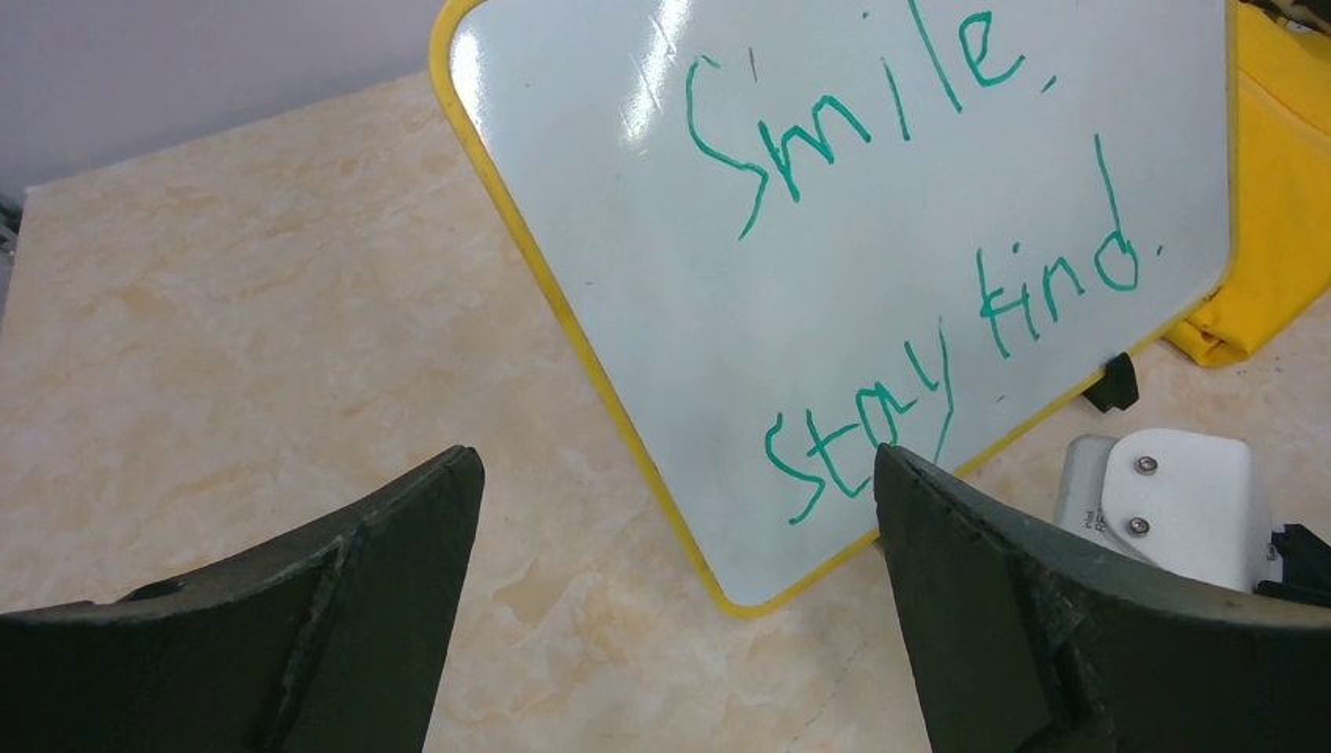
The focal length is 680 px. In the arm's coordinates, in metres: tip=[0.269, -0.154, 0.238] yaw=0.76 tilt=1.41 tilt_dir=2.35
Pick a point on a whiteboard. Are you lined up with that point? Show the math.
Whiteboard: at (867, 204)
Going straight down, the gripper lands at: (723, 642)
Offset right in the picture ~ 0.070 m
Offset up in the picture ~ 0.140 m
Picture right, in the arm's axes = (cos(yaw), sin(yaw)) = (cos(0.76), sin(0.76)) = (0.725, 0.689)
Picture up, in the arm's axes = (-sin(yaw), cos(yaw)) = (-0.689, 0.725)
Move = offset right * picture right + offset up * picture up = 0.070 * (0.725, 0.689) + 0.140 * (-0.689, 0.725) = (-0.046, 0.150) m
Goal = tip + move = (0.269, -0.154) + (-0.046, 0.150) = (0.223, -0.004) m
Distance to move = sqrt((-0.046)**2 + 0.150**2) = 0.157 m
Lined up (within 0.02 m)? 0.157 >= 0.02, so no
